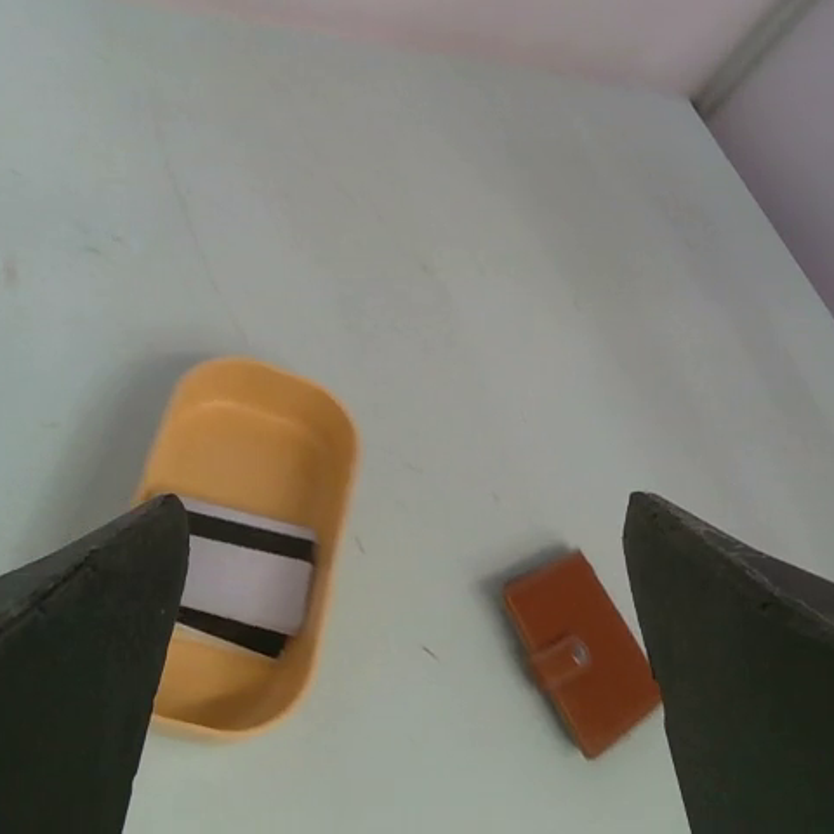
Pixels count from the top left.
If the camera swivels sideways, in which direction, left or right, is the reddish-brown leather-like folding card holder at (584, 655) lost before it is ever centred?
left
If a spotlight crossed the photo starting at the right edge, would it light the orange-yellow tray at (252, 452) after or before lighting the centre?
after
